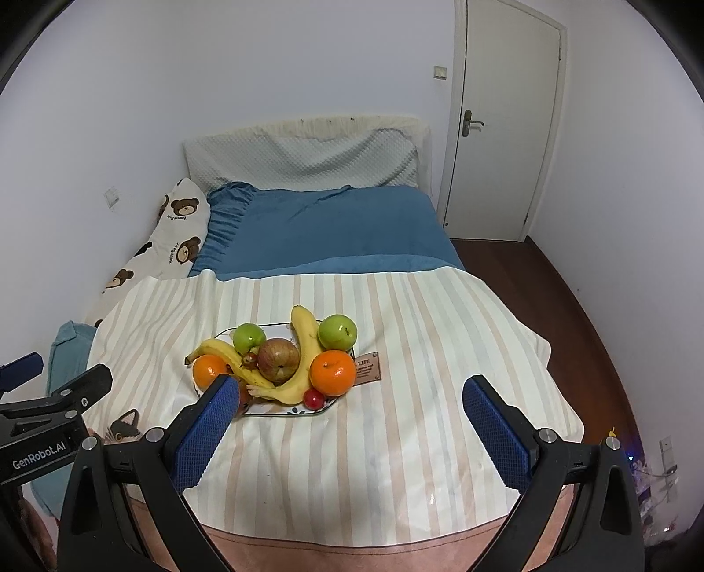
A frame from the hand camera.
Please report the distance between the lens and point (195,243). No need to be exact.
111cm.

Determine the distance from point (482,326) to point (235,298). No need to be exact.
44cm.

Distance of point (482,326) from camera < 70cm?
Yes.

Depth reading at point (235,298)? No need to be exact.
49cm.

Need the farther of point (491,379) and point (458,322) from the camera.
Point (458,322).

